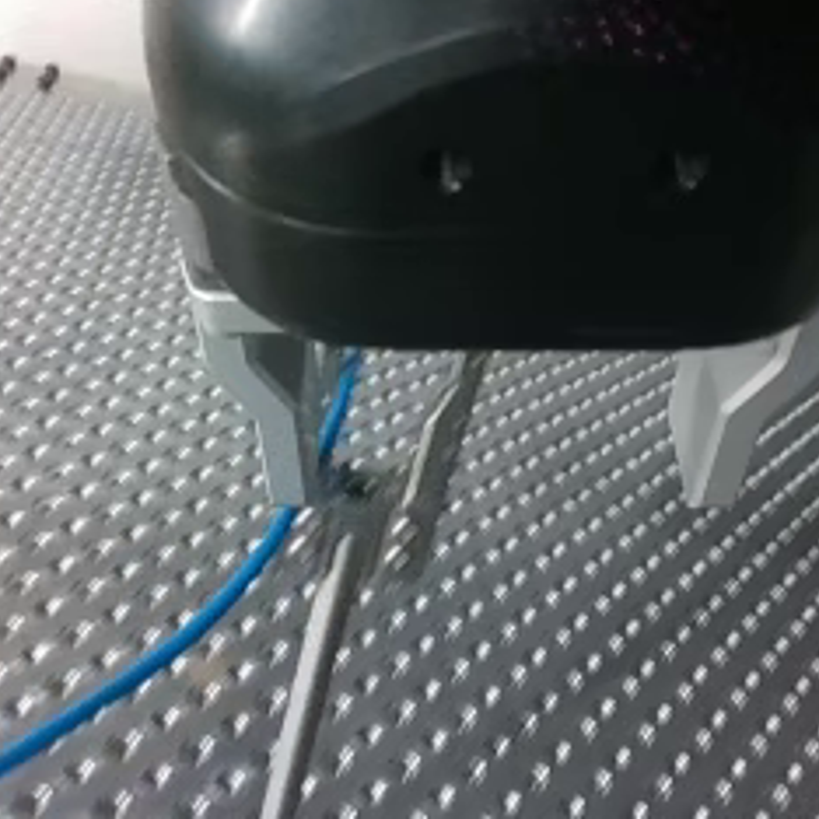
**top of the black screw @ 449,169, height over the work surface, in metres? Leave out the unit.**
0.22

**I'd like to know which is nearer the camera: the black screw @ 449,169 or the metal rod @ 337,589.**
black screw

